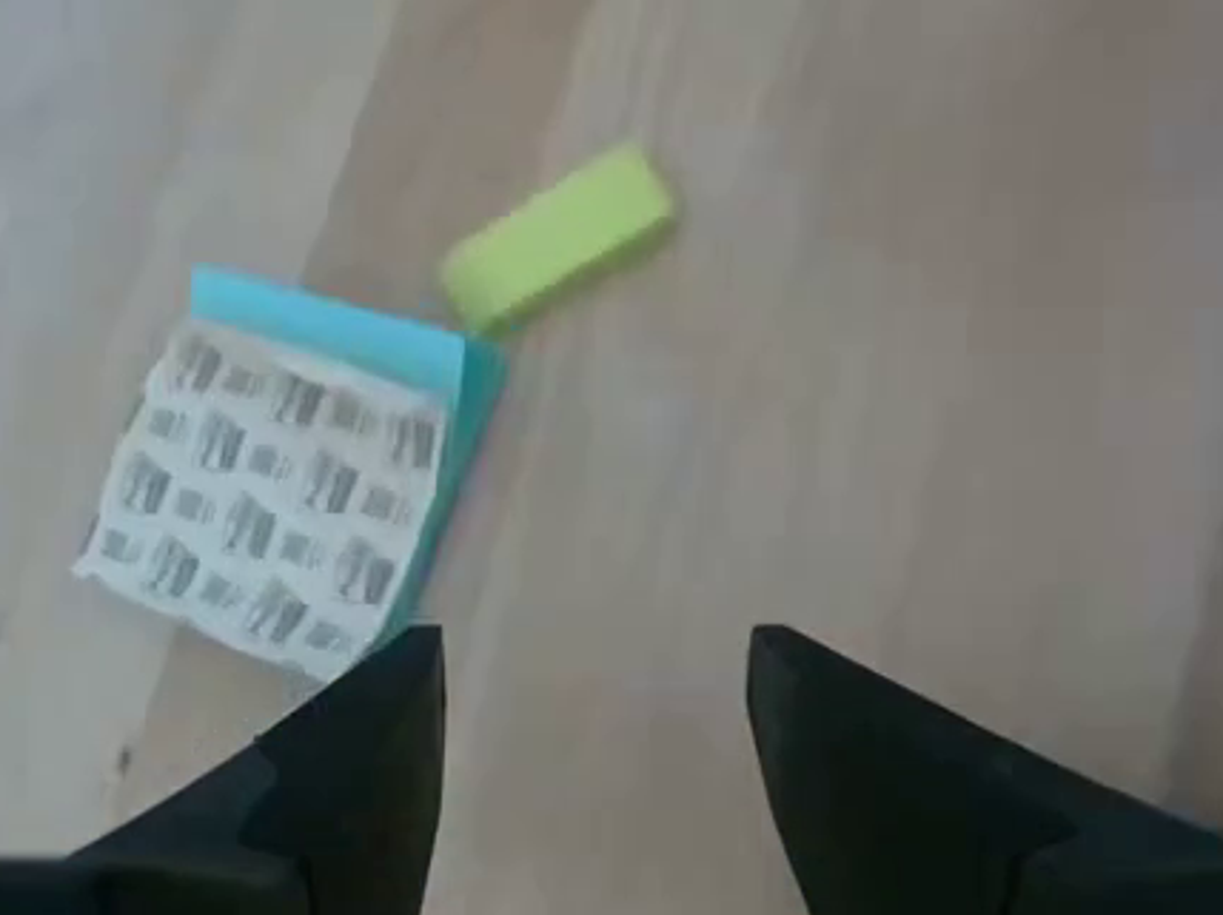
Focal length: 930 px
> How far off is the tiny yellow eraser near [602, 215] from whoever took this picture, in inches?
7.4 in
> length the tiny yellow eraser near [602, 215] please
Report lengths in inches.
2.0 in
